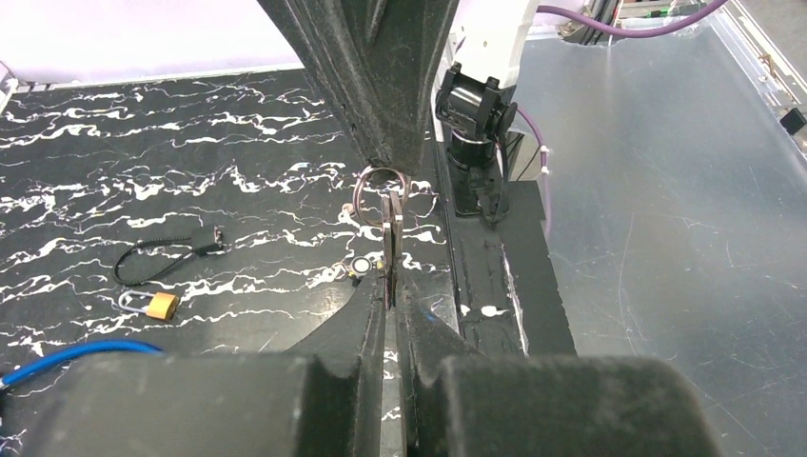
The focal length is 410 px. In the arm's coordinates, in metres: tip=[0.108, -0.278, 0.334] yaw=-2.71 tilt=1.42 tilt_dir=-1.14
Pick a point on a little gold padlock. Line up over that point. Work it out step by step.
Little gold padlock: pixel (161, 308)
Where the gripper would land: (389, 281)
Offset right in the picture ≈ -0.280 m
Offset up in the picture ≈ 0.109 m (as if seen from straight overhead; perspective puts the point's pixel below the landing spot)
Picture right, in the arm's axes = (cos(yaw), sin(yaw)) = (cos(-2.71), sin(-2.71)) = (-0.908, -0.418)
Picture up, in the arm's axes = (-sin(yaw), cos(yaw)) = (0.418, -0.908)
Move = offset right · picture right + offset up · picture up = -0.280 · (-0.908, -0.418) + 0.109 · (0.418, -0.908) = (0.300, 0.018) m
Goal = tip + move = (0.108, -0.278) + (0.300, 0.018) = (0.408, -0.260) m
Distance to move = √(0.300² + 0.018²) = 0.301 m
Already lined up (within 0.02 m)? 0.301 ≥ 0.02, so no
